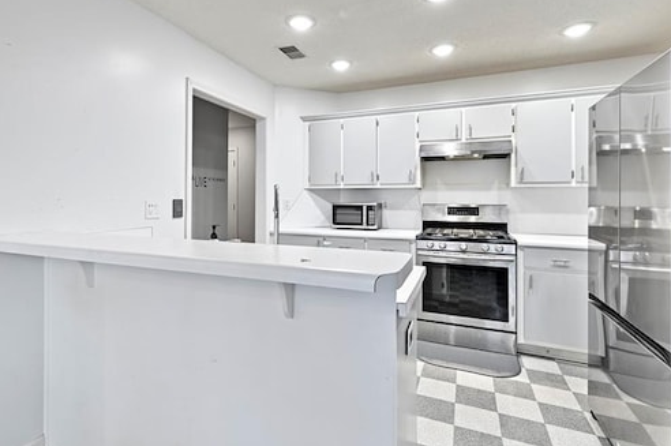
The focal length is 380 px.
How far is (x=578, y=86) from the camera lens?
11.7 feet

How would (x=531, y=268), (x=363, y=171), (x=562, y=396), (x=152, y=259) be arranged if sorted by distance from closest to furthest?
1. (x=152, y=259)
2. (x=562, y=396)
3. (x=531, y=268)
4. (x=363, y=171)

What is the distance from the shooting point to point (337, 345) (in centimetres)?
125

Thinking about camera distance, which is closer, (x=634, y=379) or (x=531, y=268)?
(x=634, y=379)

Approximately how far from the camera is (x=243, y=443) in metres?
1.40

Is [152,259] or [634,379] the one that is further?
[634,379]

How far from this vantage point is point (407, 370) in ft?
4.49

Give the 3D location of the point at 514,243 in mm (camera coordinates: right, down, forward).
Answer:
(1412, 156, 3192)

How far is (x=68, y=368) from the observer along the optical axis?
5.68ft

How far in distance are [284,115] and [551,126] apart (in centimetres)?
251

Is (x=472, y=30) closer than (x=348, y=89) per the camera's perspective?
Yes

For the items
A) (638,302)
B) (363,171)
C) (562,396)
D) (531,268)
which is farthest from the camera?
(363,171)

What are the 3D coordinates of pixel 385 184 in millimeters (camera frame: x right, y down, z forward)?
(487, -391, 3908)

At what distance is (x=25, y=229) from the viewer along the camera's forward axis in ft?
5.47

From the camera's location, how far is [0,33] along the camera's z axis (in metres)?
1.54

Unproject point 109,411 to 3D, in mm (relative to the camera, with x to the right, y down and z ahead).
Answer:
(-991, 821, 1630)

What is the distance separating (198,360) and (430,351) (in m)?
2.27

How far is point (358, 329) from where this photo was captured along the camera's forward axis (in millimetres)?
1217

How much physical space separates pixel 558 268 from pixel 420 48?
2030mm

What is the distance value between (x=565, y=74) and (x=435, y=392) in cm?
301

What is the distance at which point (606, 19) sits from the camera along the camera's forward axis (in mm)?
2687

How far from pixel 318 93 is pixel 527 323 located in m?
3.03

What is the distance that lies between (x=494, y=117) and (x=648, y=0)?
4.07 feet
